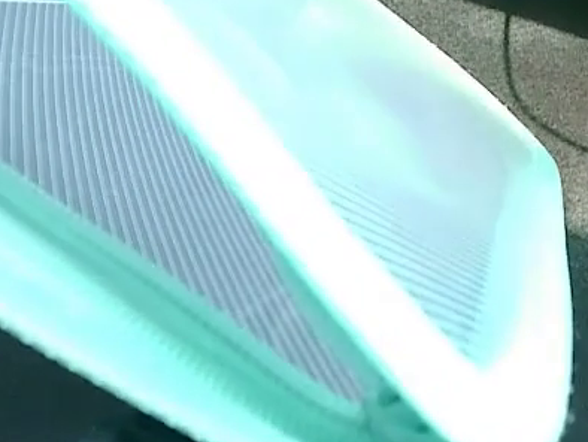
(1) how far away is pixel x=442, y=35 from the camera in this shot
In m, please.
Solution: 0.324
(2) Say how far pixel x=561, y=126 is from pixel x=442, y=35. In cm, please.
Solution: 7.2
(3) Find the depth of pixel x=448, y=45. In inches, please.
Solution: 12.7
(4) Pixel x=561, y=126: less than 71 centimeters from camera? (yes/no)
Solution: Yes
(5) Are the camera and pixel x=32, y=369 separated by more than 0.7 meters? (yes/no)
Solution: No
